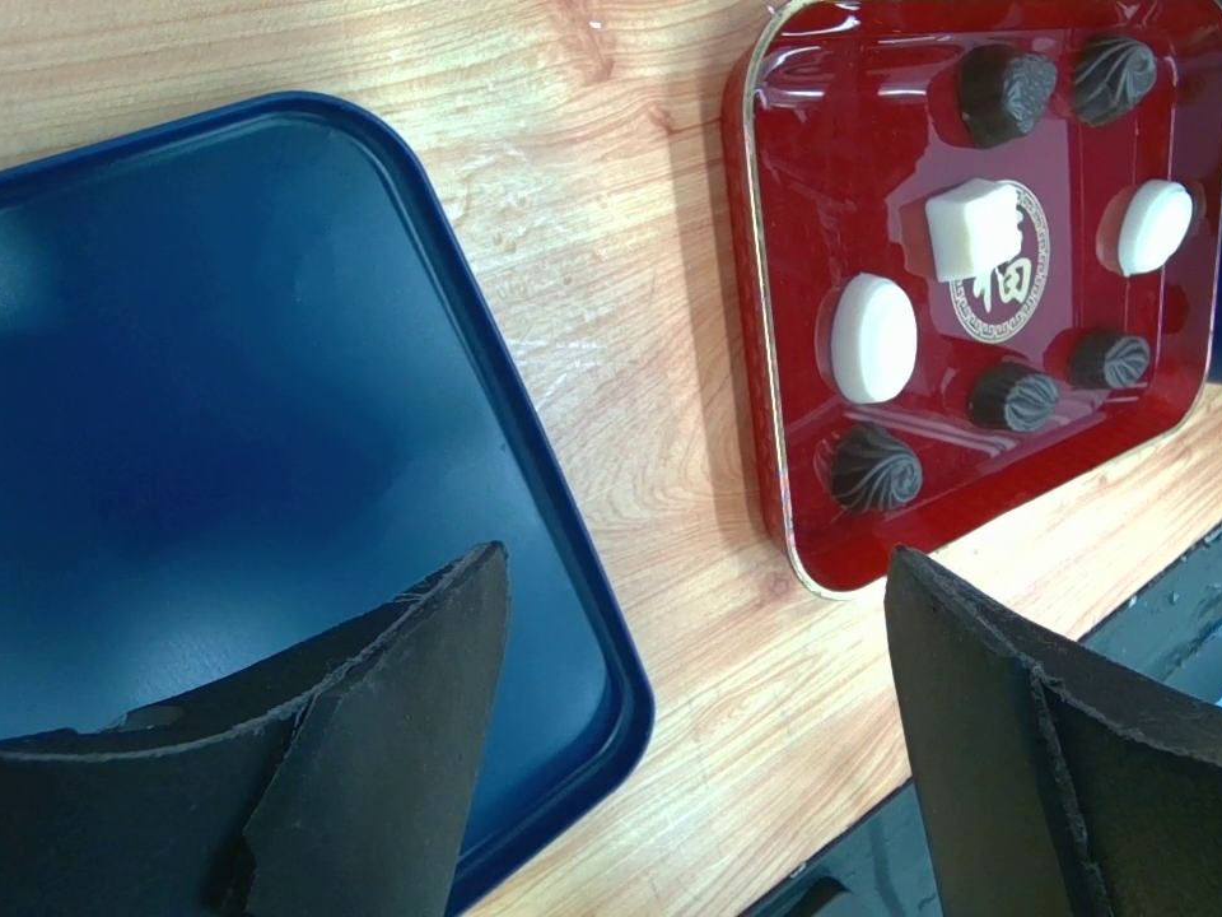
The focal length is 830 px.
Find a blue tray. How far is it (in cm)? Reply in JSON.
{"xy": [210, 431], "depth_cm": 16.4}
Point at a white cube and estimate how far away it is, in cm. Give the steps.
Location: (974, 220)
Edges: (968, 181), (983, 274)
Size in the image = sqrt((983 - 968)^2 + (274 - 181)^2) = 94 px
True size: about 3.0 cm
Distance = focal length * true size / size in the image = 830 * 3.0 / 94 = 26.5 cm
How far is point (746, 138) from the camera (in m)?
0.20
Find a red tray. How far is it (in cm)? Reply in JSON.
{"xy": [844, 131], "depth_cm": 23.8}
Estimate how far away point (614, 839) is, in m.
0.25
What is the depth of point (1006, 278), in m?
0.29
